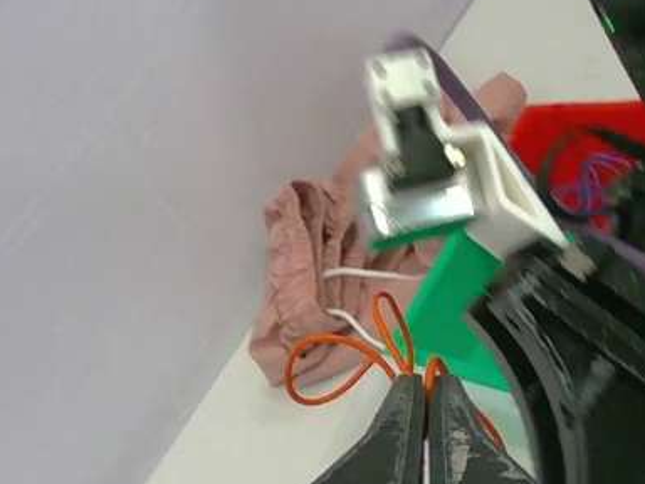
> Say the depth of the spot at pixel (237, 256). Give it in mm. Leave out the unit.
800
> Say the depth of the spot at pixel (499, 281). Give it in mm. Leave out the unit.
230
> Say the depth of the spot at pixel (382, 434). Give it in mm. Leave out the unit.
105
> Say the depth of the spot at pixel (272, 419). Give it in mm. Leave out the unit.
673
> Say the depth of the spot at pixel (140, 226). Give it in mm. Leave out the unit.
739
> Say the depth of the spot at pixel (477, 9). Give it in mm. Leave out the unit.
893
